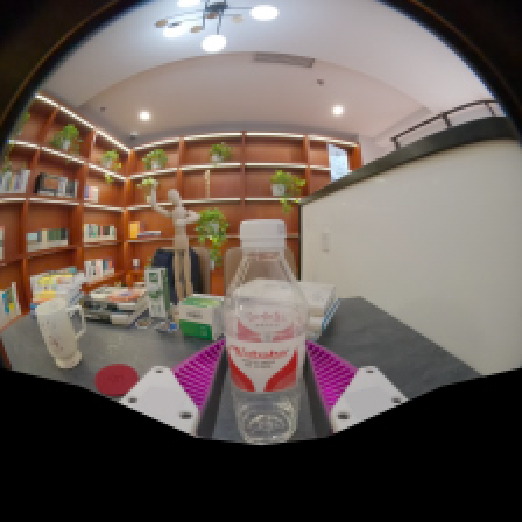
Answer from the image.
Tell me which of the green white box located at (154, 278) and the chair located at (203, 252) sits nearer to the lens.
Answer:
The green white box.
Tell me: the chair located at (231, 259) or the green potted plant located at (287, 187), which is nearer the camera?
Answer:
The chair.
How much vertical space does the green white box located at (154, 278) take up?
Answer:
131 mm.
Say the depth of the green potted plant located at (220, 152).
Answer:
2116 mm.
